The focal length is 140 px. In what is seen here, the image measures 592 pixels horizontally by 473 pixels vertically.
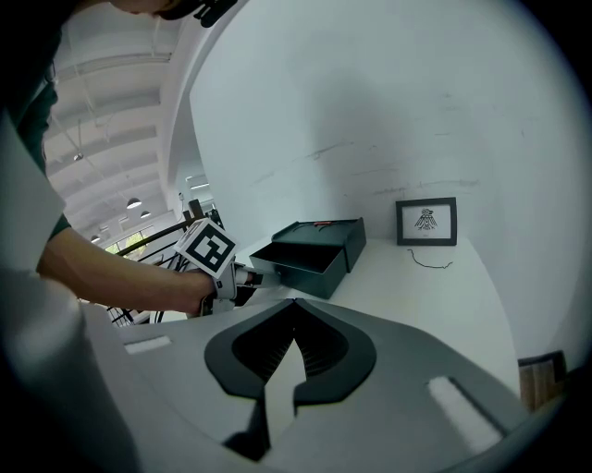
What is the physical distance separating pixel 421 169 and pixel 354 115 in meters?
0.22

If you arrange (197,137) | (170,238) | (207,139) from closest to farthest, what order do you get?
1. (207,139)
2. (197,137)
3. (170,238)

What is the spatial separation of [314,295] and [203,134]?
1.22 meters

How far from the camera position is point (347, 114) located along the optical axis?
0.29 metres

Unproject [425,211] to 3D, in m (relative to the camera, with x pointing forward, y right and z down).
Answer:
(0.267, 0.308, -0.051)

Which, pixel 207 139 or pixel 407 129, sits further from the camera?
pixel 207 139

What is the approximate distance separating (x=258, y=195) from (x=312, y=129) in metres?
0.38

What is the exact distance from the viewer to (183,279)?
16.0cm

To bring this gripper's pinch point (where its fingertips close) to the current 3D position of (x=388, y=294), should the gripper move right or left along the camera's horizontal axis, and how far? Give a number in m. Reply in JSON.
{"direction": "right", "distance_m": 0.166}

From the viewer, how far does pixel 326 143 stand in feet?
1.20

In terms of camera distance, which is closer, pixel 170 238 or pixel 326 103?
pixel 326 103

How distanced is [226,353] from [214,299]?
18.1 cm

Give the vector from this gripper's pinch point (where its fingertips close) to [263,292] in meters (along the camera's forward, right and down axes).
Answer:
(0.204, -0.073, 0.090)

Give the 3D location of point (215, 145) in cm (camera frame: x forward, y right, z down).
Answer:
(73.0, -52.0, -55.0)

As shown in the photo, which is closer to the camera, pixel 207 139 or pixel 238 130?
pixel 238 130

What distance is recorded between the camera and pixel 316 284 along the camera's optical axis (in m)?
0.24

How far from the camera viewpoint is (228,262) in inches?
7.48

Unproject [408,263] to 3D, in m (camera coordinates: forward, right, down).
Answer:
(0.248, 0.236, 0.068)

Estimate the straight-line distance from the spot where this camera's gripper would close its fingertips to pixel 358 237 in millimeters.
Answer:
273

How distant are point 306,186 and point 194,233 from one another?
1.251 feet

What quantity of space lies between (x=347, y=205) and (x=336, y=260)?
219 millimetres

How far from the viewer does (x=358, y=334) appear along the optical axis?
5.2cm

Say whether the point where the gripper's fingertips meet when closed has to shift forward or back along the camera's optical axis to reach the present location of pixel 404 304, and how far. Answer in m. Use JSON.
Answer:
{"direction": "forward", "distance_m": 0.067}

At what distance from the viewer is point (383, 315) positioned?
0.17 metres

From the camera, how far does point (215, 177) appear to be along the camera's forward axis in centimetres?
87.2

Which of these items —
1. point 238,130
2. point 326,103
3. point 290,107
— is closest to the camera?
point 326,103
